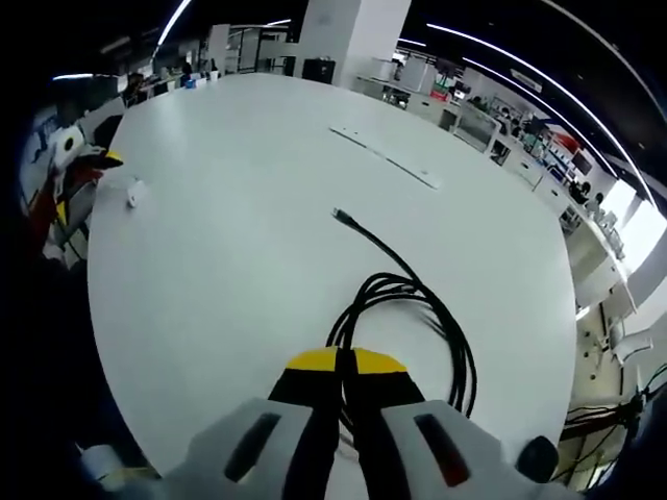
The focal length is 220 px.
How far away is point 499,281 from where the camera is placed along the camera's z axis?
0.873 feet

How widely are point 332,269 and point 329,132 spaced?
0.388 meters

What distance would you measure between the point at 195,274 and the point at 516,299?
0.412 metres

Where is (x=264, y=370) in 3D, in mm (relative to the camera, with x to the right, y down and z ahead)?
(-64, 92, 152)

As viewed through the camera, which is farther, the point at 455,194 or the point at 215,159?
the point at 455,194

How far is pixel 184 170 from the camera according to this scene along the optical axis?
29.3cm

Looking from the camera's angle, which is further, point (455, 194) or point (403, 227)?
point (455, 194)

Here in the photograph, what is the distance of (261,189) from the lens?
0.290m

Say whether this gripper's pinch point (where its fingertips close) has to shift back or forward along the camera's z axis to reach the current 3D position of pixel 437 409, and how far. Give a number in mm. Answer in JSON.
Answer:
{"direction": "back", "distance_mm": 67}

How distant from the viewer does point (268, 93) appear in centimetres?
70.8

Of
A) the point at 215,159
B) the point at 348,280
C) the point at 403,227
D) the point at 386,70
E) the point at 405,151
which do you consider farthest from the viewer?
the point at 386,70

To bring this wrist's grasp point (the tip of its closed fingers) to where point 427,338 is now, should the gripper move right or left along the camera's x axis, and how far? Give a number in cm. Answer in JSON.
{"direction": "right", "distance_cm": 7.0}

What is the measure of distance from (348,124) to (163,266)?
55.1cm

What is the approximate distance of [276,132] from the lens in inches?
16.83

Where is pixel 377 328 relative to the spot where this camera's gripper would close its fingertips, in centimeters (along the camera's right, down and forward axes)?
(1.9, 1.2, 6.8)

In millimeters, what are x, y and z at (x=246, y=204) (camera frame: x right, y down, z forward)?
(-128, -66, 264)

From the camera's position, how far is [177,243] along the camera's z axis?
20.6 cm

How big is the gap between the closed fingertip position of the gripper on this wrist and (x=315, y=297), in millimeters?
87

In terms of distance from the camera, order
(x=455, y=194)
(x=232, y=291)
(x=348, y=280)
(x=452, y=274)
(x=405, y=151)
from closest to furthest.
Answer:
(x=232, y=291), (x=348, y=280), (x=452, y=274), (x=455, y=194), (x=405, y=151)

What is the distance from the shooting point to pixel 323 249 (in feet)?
0.795

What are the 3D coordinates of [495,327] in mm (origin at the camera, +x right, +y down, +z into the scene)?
(184, 88, 215)

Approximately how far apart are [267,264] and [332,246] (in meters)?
0.075

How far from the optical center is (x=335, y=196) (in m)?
0.308

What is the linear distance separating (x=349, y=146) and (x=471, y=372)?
1.485ft

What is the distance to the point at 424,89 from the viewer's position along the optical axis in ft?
5.818

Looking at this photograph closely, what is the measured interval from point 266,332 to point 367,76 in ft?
9.610

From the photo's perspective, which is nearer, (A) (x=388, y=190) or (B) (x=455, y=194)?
(A) (x=388, y=190)
